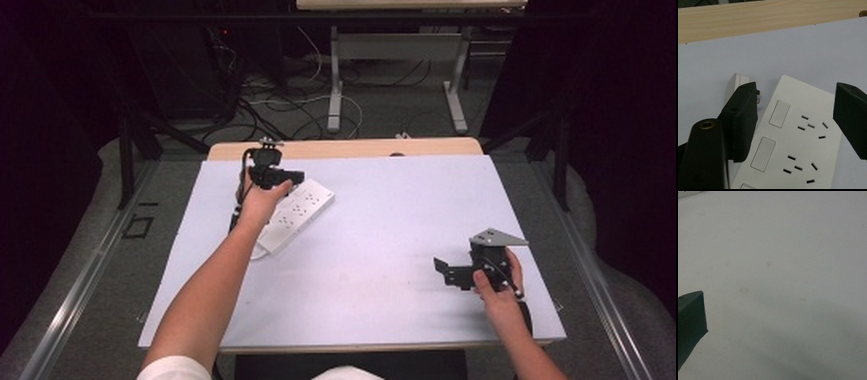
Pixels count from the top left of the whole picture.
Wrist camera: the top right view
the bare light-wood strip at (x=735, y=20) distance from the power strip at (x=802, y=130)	22.5 cm
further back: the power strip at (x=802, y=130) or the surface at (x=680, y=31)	the surface at (x=680, y=31)
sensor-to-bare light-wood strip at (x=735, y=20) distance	29.7 cm
